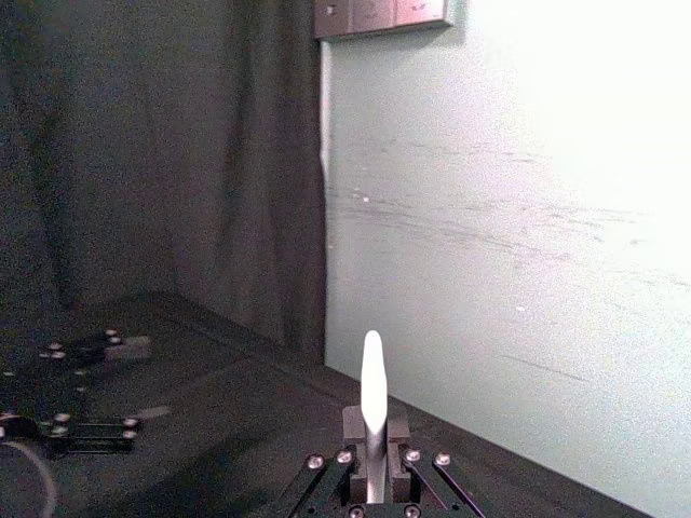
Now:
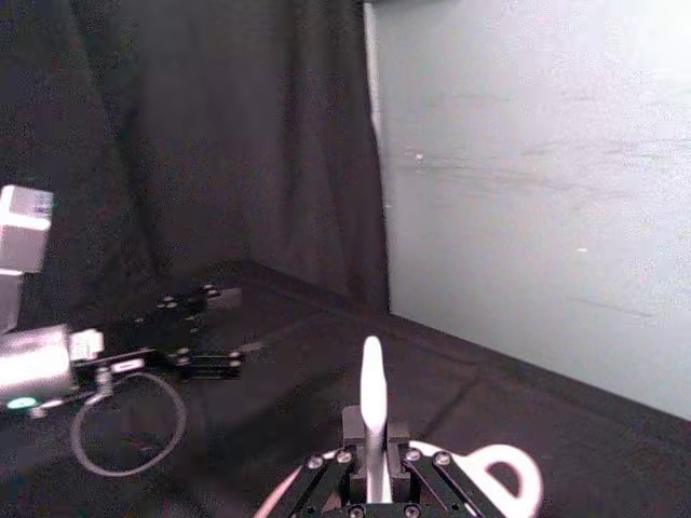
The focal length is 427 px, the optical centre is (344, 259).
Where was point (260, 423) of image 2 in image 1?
[157, 502]
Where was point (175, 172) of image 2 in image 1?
[97, 189]
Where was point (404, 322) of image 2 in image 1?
[338, 376]
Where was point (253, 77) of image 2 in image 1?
[197, 98]
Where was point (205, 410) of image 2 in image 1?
[90, 482]
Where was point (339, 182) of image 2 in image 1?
[281, 218]
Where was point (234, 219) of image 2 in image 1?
[161, 246]
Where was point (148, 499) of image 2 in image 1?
out of view
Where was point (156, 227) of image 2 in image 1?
[66, 248]
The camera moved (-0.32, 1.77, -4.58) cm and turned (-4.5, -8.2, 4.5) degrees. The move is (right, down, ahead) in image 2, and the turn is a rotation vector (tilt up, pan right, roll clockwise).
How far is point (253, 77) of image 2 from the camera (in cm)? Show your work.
Same point in image 1: (197, 98)
Lens distortion: small
Without the rotation = (197, 98) rotated by (4.5, 8.2, -4.5) degrees = (246, 76)
Shift in x = 246 - 253 = -7 px, too small to triangulate
Estimated depth ≈ 80.5 cm
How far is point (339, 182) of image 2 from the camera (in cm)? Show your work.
Same point in image 1: (281, 218)
Lens distortion: small
Without the rotation = (281, 218) rotated by (4.5, 8.2, -4.5) degrees = (338, 187)
Shift in y = 187 - 182 = 5 px, too small to triangulate
Estimated depth ≈ 92.7 cm
